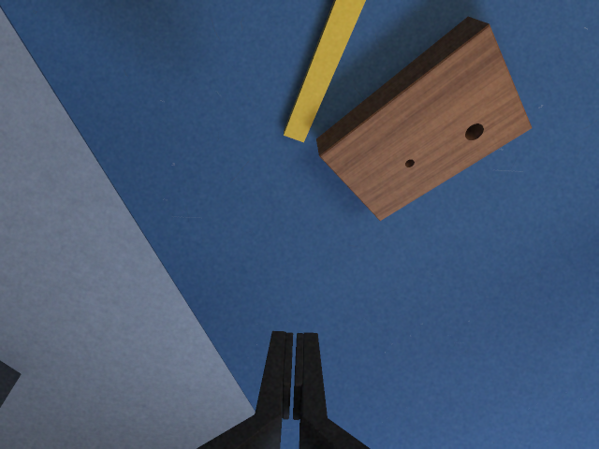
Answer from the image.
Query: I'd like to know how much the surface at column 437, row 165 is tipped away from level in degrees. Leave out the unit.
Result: 0
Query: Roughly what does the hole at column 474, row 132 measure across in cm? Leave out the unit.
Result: 0.7
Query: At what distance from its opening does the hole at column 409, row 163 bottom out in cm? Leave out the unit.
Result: 0.4
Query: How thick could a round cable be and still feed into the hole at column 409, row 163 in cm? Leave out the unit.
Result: 0.4
